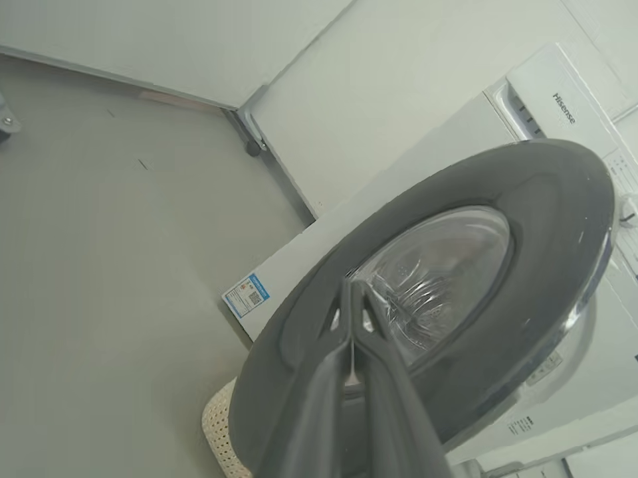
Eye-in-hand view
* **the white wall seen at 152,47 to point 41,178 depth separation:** 19.8 centimeters
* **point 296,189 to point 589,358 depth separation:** 79.5 centimeters
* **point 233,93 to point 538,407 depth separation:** 64.5 centimeters
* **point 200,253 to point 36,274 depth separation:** 28.2 centimeters
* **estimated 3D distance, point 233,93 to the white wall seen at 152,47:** 38.8 centimeters
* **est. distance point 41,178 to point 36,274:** 19.5 centimeters
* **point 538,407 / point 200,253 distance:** 73.5 centimeters
